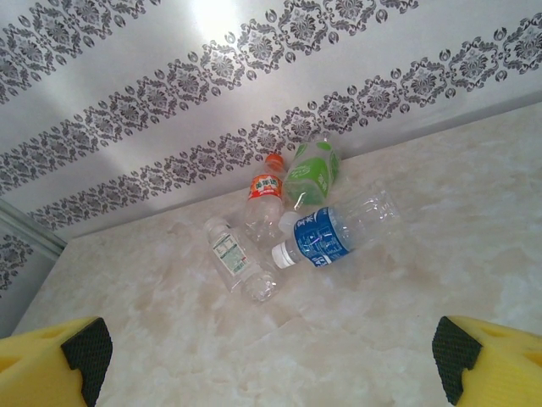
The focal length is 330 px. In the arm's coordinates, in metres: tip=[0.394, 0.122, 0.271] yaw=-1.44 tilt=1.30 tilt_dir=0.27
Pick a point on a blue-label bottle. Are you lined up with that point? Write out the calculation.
Blue-label bottle: pixel (330, 233)
Spot straight below the gripper: below the picture
Error right in the picture ≈ -0.027 m
Error up in the picture ≈ 0.206 m
Picture right, in the arm's axes = (cos(yaw), sin(yaw)) = (cos(-1.44), sin(-1.44)) = (0.130, -0.991)
Picture up, in the arm's axes = (-sin(yaw), cos(yaw)) = (0.991, 0.130)
Move = error right · picture right + error up · picture up = -0.027 · (0.130, -0.991) + 0.206 · (0.991, 0.130) = (0.201, 0.054) m
Target = tip + move = (0.394, 0.122) + (0.201, 0.054) = (0.595, 0.176) m
Distance to move = √(0.201² + 0.054²) = 0.208 m
Lined up (within 0.02 m)? 0.208 ≥ 0.02, so no
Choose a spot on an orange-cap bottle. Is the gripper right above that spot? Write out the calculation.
Orange-cap bottle: pixel (264, 199)
Spot straight below the gripper: below the picture
Error right in the picture ≈ -0.111 m
Error up in the picture ≈ 0.306 m
Picture right, in the arm's axes = (cos(yaw), sin(yaw)) = (cos(-1.44), sin(-1.44)) = (0.130, -0.991)
Picture up, in the arm's axes = (-sin(yaw), cos(yaw)) = (0.991, 0.130)
Move = error right · picture right + error up · picture up = -0.111 · (0.130, -0.991) + 0.306 · (0.991, 0.130) = (0.289, 0.150) m
Target = tip + move = (0.394, 0.122) + (0.289, 0.150) = (0.683, 0.272) m
Distance to move = √(0.289² + 0.150²) = 0.326 m
Lined up (within 0.02 m)? 0.326 ≥ 0.02, so no
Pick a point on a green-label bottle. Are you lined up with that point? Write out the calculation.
Green-label bottle: pixel (312, 174)
Spot straight below the gripper: below the picture
Error right in the picture ≈ -0.037 m
Error up in the picture ≈ 0.319 m
Picture right, in the arm's axes = (cos(yaw), sin(yaw)) = (cos(-1.44), sin(-1.44)) = (0.130, -0.991)
Picture up, in the arm's axes = (-sin(yaw), cos(yaw)) = (0.991, 0.130)
Move = error right · picture right + error up · picture up = -0.037 · (0.130, -0.991) + 0.319 · (0.991, 0.130) = (0.311, 0.078) m
Target = tip + move = (0.394, 0.122) + (0.311, 0.078) = (0.705, 0.200) m
Distance to move = √(0.311² + 0.078²) = 0.321 m
Lined up (within 0.02 m)? 0.321 ≥ 0.02, so no
